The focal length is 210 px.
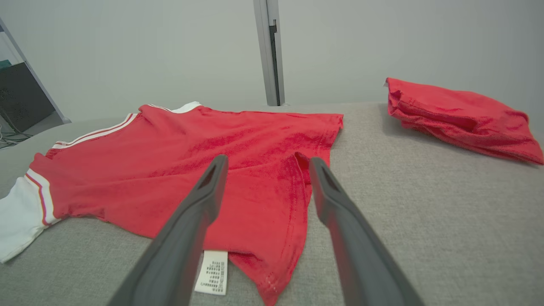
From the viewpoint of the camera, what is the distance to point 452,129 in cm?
23.7

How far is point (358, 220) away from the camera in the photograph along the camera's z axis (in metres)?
0.071

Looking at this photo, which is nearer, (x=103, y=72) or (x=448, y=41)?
(x=448, y=41)

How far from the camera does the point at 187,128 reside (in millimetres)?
313

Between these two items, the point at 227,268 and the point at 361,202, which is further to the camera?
the point at 361,202

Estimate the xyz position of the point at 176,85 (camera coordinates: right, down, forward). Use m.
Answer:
(-0.337, -0.232, 0.739)

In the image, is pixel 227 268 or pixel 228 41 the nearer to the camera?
pixel 227 268

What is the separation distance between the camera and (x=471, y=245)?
153 millimetres

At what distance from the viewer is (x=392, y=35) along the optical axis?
55.4 cm

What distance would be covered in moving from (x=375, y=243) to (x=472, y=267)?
0.150 m

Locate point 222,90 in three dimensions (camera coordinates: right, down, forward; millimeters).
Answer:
(-166, -207, 720)

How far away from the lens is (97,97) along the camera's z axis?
83.0cm

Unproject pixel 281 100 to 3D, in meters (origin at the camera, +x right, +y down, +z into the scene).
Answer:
(0.041, -0.171, 0.716)

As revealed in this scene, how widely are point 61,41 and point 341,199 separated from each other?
1088mm

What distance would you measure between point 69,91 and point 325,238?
115.2 centimetres

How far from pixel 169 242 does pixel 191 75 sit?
746 millimetres

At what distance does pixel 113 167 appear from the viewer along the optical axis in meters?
0.272

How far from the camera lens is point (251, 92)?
2.322 feet

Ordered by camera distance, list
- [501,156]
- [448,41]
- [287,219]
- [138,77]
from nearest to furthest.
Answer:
[287,219]
[501,156]
[448,41]
[138,77]

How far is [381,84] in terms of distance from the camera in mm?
629

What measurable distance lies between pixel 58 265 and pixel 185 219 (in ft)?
0.722

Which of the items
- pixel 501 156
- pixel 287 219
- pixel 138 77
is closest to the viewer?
pixel 287 219

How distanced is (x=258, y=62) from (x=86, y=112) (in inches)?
32.00
